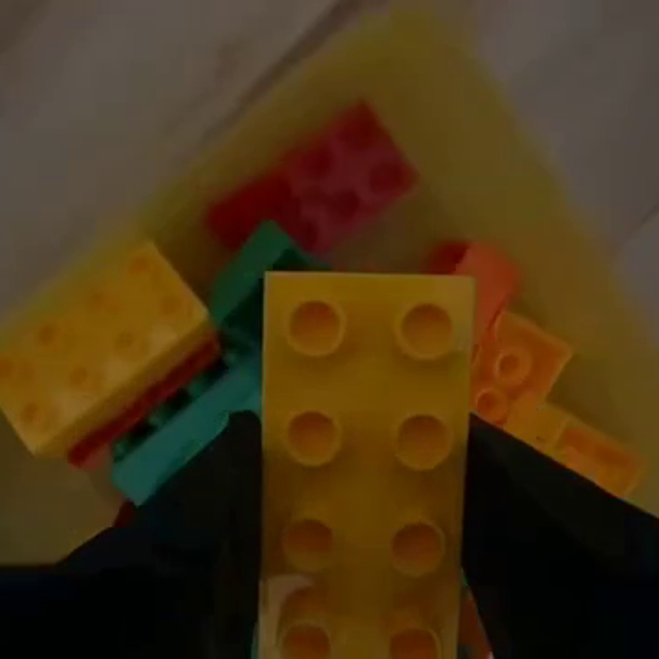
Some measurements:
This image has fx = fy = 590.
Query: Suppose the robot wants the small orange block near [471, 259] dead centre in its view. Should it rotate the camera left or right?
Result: right
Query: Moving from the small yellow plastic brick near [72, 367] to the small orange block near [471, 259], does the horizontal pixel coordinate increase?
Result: yes
